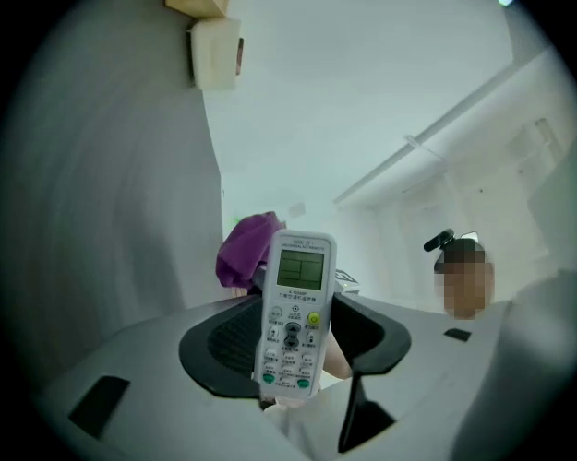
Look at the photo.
Please tell me the depth of the point at (324, 180) as seen from the camera. [cm]
127.0 cm
I need to know which is nearer the camera, the point at (344, 348) or the point at (354, 149).
the point at (344, 348)
Could you estimate how far the remote control at pixel (295, 302) is from the camera? [cm]
8.6 cm
I want the depth gap: how far behind the point at (192, 230) is the point at (232, 200)? [cm]
96.0 cm
Give an estimate of the distance between the point at (344, 348) and the remote control at pixel (295, 302). [cm]
4.3 cm
How far off is the point at (396, 203) from whoever took this picture? [cm]
193.2 cm
